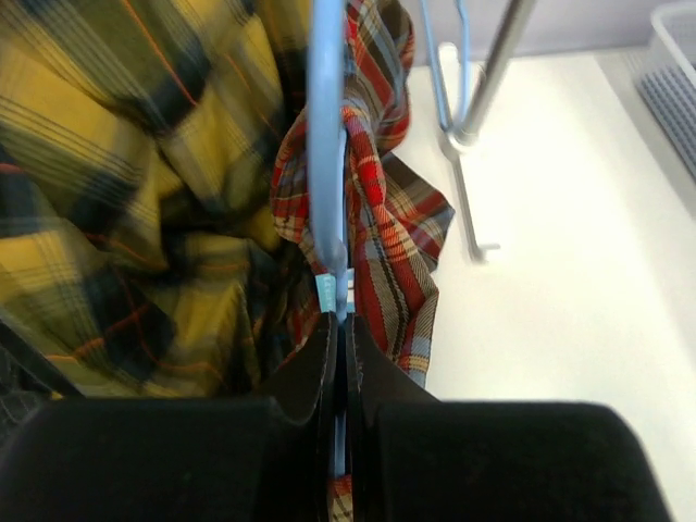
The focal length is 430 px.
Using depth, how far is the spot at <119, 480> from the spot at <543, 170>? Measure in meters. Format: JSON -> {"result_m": 0.673}
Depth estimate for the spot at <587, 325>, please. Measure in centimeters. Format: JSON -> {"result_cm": 52.3}
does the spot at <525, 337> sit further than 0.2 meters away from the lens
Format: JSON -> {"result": true}
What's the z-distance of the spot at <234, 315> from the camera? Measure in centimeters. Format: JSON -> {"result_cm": 31.0}
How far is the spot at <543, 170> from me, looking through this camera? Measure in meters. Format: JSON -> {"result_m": 0.614}
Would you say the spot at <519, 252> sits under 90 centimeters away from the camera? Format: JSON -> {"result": true}
